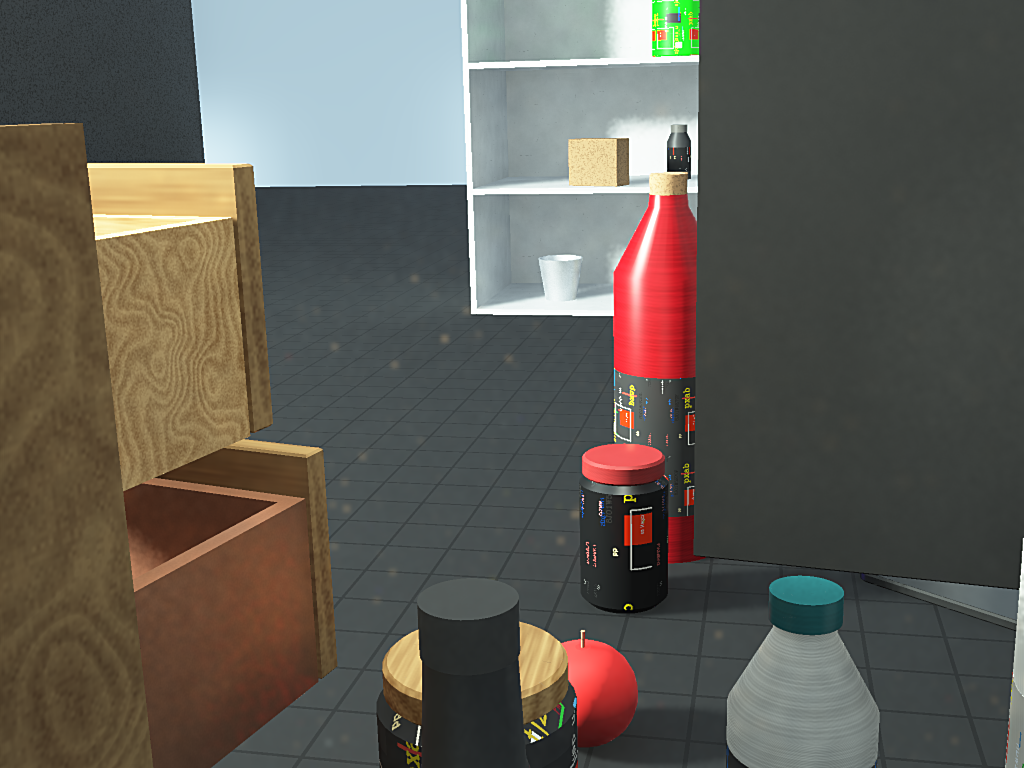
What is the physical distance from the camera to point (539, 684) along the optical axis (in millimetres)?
468

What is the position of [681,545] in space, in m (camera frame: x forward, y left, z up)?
(0.964, -0.138, -0.131)

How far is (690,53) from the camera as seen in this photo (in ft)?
6.731

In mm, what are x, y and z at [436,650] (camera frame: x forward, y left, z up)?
(340, 22, -76)

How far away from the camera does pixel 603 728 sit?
26.59 inches

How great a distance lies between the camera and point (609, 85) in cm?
224.4

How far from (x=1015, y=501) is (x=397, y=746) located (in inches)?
12.27

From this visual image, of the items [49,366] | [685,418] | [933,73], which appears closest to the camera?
[49,366]

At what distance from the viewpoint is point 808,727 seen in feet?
1.549

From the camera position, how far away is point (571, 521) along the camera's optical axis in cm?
106.9

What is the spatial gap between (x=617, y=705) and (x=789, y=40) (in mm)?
371

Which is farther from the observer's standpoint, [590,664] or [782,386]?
[590,664]

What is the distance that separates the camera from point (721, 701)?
0.747 metres

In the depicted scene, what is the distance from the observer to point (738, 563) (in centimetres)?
96.4

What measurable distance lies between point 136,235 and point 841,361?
0.341 meters

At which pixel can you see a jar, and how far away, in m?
[624, 528], 0.854 m

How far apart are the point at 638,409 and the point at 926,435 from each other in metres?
0.390

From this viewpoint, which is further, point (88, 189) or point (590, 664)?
point (590, 664)
